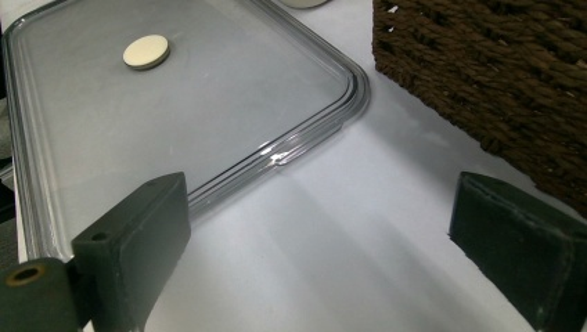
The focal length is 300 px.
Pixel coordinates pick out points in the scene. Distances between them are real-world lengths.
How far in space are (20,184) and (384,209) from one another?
20.9 centimetres

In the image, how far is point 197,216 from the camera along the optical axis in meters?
0.149

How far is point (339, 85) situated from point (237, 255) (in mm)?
114

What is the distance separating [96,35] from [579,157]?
0.332 m

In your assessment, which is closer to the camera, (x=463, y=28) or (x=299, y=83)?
(x=463, y=28)

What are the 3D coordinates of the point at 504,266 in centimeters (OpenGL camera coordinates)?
(5.2, -2.5, -7.3)

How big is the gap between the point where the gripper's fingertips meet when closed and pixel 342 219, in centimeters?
3.4

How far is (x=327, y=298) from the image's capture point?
0.121m

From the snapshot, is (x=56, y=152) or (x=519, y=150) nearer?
(x=519, y=150)

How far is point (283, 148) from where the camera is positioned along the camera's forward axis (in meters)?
0.162

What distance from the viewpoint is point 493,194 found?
0.076 m

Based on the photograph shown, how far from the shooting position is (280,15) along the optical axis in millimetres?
229

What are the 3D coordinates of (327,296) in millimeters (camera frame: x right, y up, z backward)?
(14, -53, -121)

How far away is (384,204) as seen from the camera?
139mm

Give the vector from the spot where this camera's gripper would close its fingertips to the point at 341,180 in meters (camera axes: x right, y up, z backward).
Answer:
(0.015, -0.001, -0.036)

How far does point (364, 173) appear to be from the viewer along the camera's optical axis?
0.148 metres

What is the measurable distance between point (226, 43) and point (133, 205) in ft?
0.596

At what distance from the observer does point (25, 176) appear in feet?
0.596

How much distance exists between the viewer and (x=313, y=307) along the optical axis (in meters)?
0.120

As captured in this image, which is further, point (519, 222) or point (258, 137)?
point (258, 137)

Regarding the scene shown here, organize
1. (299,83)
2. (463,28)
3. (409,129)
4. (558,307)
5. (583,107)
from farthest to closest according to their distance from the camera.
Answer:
(299,83) > (409,129) > (463,28) > (583,107) > (558,307)

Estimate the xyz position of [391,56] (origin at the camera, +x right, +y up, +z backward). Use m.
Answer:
(0.056, 0.062, -0.169)

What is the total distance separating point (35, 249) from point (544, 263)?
8.10 inches

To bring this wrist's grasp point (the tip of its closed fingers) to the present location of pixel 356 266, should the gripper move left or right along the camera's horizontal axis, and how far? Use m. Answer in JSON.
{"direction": "right", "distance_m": 0.018}

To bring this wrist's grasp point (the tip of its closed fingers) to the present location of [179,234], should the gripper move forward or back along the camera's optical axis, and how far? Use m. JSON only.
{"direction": "back", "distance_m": 0.026}

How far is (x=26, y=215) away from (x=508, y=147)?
0.247 meters

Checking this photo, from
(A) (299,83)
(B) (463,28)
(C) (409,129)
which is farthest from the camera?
(A) (299,83)
